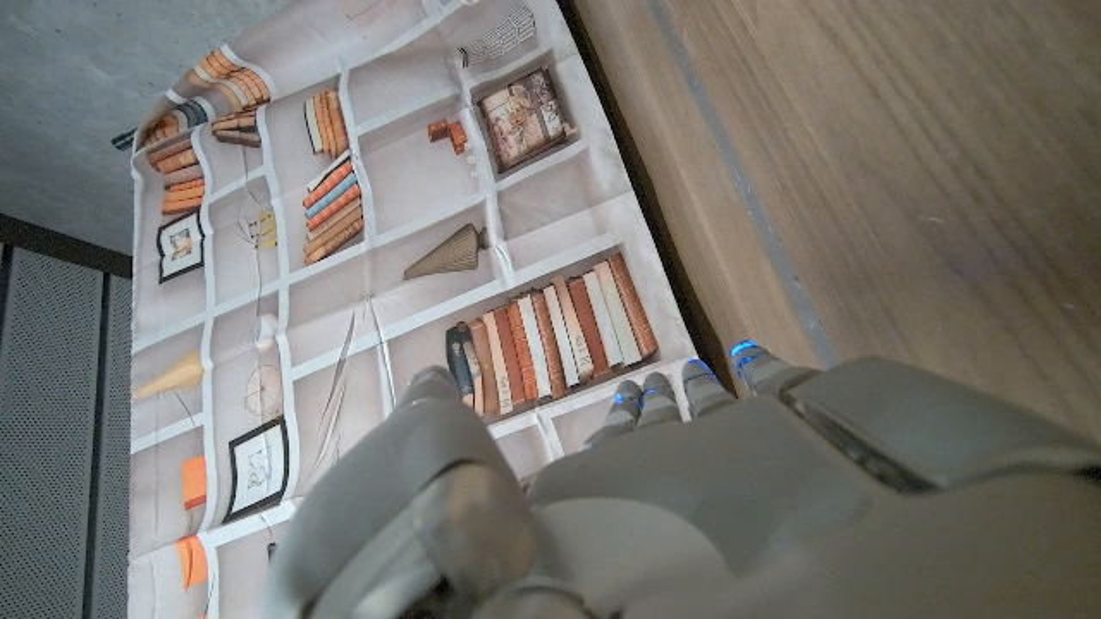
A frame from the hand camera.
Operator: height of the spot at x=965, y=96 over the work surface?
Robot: Its height is 0.0 cm.
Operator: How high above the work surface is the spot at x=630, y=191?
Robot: It's 2.9 cm up.
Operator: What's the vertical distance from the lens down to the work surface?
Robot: It's 11.6 cm up.
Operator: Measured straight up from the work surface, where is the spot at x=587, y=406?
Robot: Its height is 15.9 cm.
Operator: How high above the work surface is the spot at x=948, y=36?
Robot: Its height is 0.0 cm.
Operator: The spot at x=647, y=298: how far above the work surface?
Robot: Its height is 5.5 cm.
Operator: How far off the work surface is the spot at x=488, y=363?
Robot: Its height is 26.6 cm.
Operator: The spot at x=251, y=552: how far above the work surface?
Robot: It's 64.1 cm up.
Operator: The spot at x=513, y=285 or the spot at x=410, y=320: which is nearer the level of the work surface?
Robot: It's the spot at x=513, y=285.
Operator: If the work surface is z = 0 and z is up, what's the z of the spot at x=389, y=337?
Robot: Its height is 39.8 cm.
